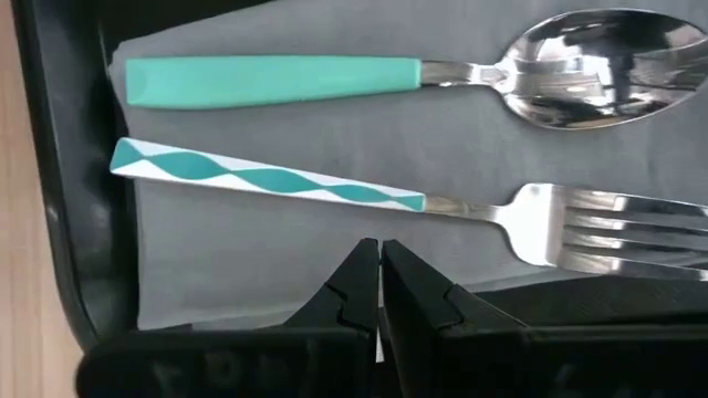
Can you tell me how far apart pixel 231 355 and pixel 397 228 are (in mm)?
106

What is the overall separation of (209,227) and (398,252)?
0.287 feet

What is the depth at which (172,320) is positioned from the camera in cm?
14.8

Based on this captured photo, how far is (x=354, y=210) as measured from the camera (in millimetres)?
139

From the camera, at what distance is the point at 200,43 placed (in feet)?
0.478

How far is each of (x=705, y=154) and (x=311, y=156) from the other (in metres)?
0.141

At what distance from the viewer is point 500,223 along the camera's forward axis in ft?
0.434

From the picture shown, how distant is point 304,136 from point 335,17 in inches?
1.89

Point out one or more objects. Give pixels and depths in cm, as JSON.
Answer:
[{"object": "teal-handled spoon", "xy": [277, 81], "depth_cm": 13.0}, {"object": "grey napkin", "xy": [277, 254], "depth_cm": 14.3}, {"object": "fork", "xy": [277, 181], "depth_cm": 13.1}]

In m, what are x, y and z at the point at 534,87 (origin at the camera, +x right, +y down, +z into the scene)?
(0.066, -0.039, 0.128)

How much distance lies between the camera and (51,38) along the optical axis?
145 mm

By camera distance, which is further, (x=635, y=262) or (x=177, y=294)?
(x=177, y=294)

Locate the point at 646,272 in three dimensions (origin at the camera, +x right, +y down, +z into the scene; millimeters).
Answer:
(104, 27, 126)

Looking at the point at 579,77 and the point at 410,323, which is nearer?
the point at 410,323

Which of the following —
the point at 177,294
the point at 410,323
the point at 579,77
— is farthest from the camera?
the point at 177,294

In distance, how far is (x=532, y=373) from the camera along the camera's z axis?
0.037 meters

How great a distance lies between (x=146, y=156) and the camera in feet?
0.424

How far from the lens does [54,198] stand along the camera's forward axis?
5.41 inches
